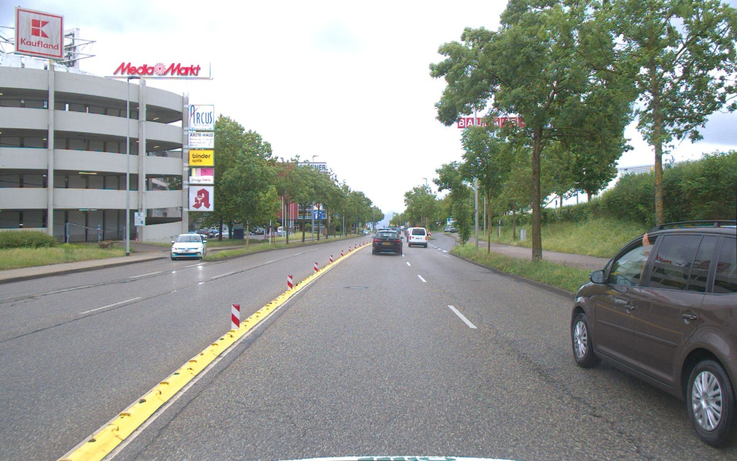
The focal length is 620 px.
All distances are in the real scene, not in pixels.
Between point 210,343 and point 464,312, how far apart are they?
5180 millimetres

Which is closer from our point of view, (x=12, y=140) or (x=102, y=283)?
(x=102, y=283)

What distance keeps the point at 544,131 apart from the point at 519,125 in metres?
3.30

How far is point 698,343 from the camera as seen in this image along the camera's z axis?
16.1ft

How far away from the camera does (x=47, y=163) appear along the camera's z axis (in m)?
47.4

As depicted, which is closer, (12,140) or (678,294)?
(678,294)

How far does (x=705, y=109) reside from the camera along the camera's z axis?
47.3 ft

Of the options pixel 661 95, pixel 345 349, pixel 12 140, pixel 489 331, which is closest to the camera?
pixel 345 349

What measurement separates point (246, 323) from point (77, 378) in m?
2.87

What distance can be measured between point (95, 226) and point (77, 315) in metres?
46.3

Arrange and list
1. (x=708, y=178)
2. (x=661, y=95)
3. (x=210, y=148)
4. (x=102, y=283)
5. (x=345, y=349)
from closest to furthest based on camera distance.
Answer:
(x=345, y=349) → (x=661, y=95) → (x=102, y=283) → (x=708, y=178) → (x=210, y=148)

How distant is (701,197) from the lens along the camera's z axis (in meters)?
27.5

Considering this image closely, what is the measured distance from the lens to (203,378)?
21.1 feet

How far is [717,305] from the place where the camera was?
4694 mm

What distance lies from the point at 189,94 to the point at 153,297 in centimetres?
4927

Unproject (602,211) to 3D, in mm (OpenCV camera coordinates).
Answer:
(16617, -1028, 45288)

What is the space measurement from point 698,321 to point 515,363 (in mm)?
2587

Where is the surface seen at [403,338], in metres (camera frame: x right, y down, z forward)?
(0.41, 1.51, 8.83)

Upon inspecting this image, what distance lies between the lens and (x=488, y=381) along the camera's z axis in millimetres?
6454

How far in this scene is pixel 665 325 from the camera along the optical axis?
211 inches

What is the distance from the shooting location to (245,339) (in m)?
8.62

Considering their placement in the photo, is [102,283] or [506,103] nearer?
[506,103]

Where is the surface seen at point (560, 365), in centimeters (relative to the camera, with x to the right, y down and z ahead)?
(217, 154, 725)
